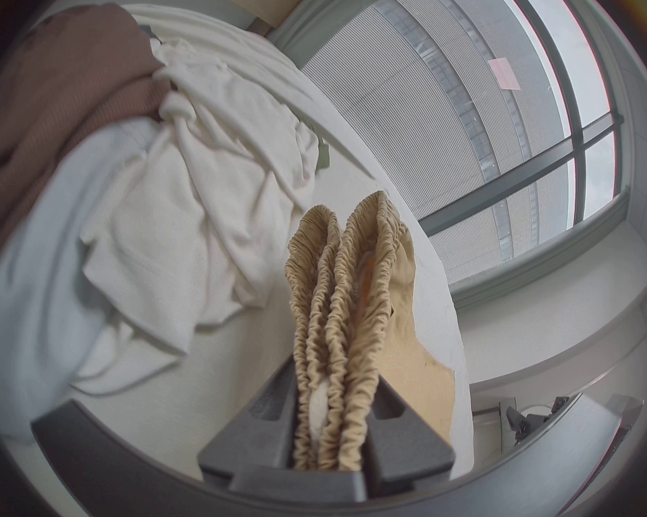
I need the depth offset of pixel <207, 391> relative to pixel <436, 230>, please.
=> About -45.6 inches
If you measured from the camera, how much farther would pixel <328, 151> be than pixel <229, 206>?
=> About 6.3 inches
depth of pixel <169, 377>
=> About 2.5 inches
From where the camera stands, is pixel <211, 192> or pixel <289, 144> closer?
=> Pixel <211, 192>
